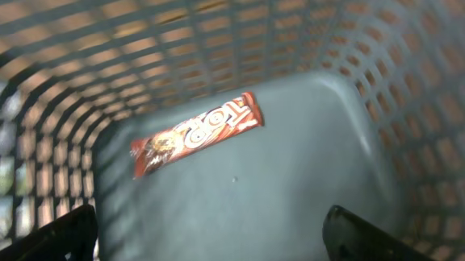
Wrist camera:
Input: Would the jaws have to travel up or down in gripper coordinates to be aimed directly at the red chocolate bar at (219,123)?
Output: Down.
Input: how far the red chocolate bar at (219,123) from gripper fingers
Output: ~24.8 cm.
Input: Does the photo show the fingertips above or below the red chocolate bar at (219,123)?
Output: Below.
